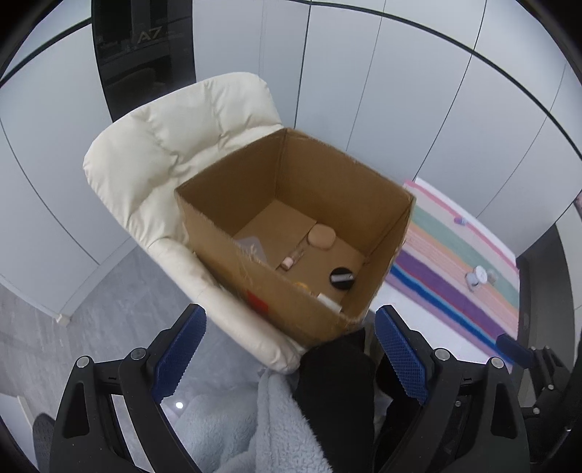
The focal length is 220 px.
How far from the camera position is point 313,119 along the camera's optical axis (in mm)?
1330

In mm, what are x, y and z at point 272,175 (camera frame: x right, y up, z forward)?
(-39, 166, 509)

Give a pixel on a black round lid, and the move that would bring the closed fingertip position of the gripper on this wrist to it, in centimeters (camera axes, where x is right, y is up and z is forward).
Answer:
(341, 278), offset (11.2, -3.4, 34.1)

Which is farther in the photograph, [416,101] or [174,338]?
[416,101]

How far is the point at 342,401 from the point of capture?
250mm

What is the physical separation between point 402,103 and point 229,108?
3.118 ft

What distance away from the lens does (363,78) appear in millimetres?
926

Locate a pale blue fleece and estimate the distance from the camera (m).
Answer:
[262, 418], 0.219 m

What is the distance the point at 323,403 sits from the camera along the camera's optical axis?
0.247 meters

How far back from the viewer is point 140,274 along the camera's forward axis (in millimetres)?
869

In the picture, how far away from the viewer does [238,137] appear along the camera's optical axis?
53.5cm

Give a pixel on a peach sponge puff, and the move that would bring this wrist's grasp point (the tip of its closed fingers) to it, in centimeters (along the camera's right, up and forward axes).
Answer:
(320, 237), offset (7.4, 5.7, 39.3)

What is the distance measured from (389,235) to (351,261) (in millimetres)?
125

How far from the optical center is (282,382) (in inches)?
11.91

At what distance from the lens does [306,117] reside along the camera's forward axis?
135.6 centimetres

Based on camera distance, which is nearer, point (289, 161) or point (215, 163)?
point (215, 163)

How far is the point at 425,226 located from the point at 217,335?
80.1cm

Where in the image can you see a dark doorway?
[142, 54]

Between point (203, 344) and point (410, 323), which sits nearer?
point (410, 323)

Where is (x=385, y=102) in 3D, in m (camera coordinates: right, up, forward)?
(0.525, 0.783, 0.953)

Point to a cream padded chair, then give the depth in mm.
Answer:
(174, 145), 408 mm

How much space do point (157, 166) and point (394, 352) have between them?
18.82 inches

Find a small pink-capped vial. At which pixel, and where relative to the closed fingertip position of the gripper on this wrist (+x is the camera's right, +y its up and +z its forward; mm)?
(288,261), offset (0, 3, 341)
